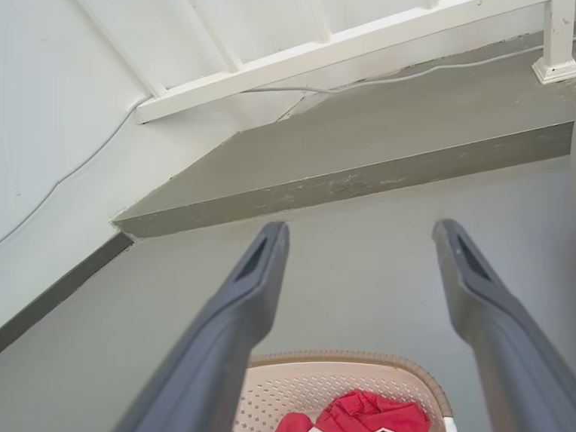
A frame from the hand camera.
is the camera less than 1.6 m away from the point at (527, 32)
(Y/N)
Y
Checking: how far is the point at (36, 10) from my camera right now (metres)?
0.697 m
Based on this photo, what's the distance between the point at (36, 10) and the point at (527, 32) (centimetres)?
96.2 cm
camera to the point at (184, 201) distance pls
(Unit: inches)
34.0 in
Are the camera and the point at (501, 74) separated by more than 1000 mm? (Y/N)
N
